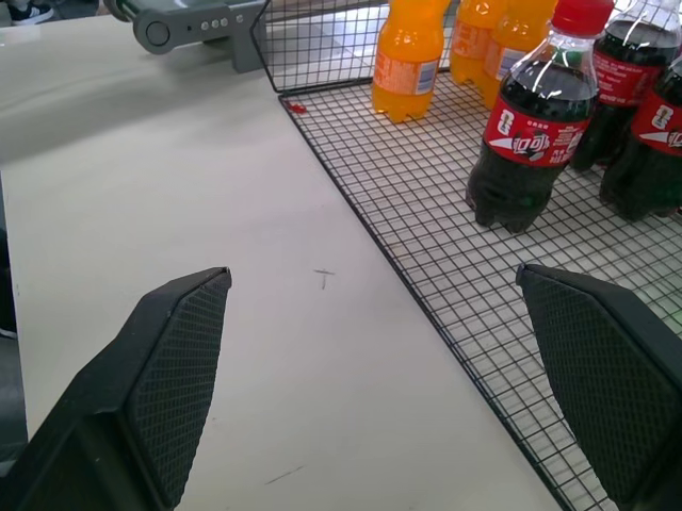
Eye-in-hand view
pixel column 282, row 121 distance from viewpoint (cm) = 42.0
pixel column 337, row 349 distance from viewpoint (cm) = 25.2
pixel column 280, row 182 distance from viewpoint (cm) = 35.4
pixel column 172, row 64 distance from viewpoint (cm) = 48.8
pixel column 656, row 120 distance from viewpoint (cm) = 28.6
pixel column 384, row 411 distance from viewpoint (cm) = 22.9
